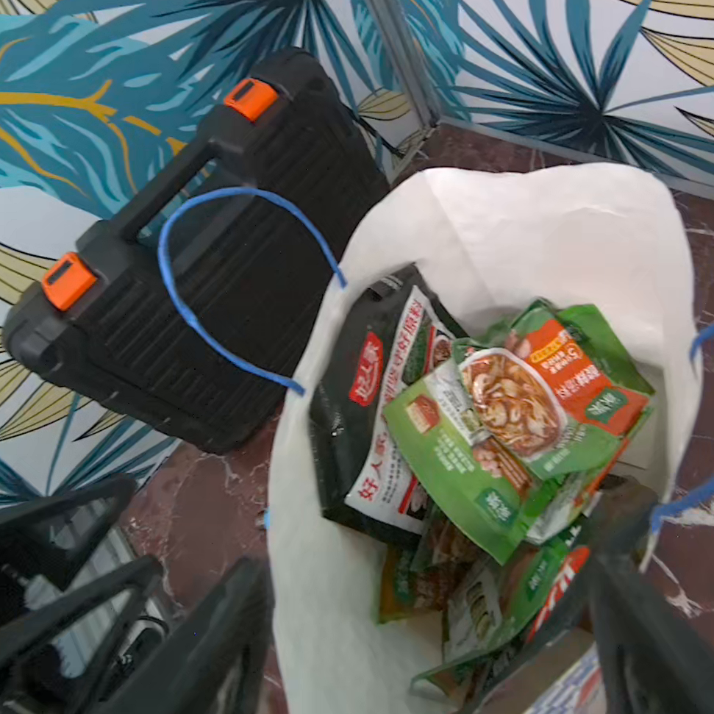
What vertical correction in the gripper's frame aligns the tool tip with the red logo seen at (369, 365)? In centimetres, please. down 9.9 centimetres
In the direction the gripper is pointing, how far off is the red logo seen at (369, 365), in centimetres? 22.0 centimetres
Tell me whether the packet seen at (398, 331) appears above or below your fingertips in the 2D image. above
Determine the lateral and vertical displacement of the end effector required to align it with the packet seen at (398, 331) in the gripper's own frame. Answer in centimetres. left 2.4 centimetres and down 9.2 centimetres
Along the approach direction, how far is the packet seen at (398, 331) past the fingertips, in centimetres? 25.3 centimetres
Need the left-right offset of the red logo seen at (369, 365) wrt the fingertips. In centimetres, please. left 4.2 centimetres
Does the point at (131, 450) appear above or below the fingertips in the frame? above
